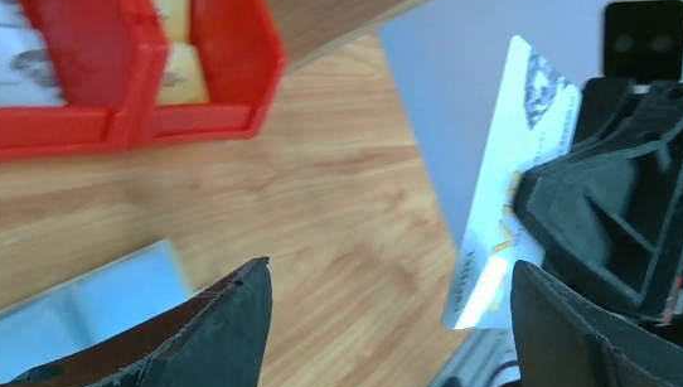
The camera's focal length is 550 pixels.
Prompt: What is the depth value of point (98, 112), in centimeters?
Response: 30.2 cm

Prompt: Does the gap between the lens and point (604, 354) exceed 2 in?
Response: yes

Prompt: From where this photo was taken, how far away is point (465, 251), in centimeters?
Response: 15.4 cm

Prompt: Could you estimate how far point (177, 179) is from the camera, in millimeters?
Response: 392 mm

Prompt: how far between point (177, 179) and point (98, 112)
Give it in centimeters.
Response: 9.8 cm

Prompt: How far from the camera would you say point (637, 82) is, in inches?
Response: 10.4 in

